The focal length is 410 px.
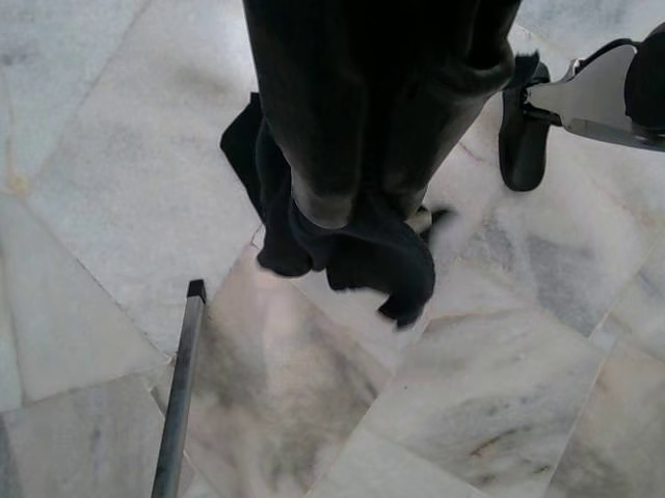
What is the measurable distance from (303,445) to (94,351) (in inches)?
13.60

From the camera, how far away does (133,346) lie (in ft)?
2.013

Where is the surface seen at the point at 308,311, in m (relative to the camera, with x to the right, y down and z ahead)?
(-0.038, 0.089, 0.623)

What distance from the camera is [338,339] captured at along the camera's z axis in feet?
2.063

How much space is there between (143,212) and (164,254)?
68mm

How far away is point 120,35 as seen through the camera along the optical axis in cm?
58.4

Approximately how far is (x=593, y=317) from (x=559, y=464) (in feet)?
0.801

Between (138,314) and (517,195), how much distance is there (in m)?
0.592

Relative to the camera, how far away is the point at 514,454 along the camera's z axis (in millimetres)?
658

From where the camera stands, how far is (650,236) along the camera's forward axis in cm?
64.1

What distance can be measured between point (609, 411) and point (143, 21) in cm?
92.0

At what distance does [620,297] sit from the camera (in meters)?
0.646

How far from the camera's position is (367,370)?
63.5 cm

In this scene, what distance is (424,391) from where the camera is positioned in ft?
2.103

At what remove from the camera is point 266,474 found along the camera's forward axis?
0.640 metres

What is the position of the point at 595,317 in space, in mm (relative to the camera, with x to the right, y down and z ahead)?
(409, 104, 646)

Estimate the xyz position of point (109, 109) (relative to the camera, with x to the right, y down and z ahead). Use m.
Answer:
(-0.319, -0.203, 0.590)

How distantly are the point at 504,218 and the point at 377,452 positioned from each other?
0.411 m
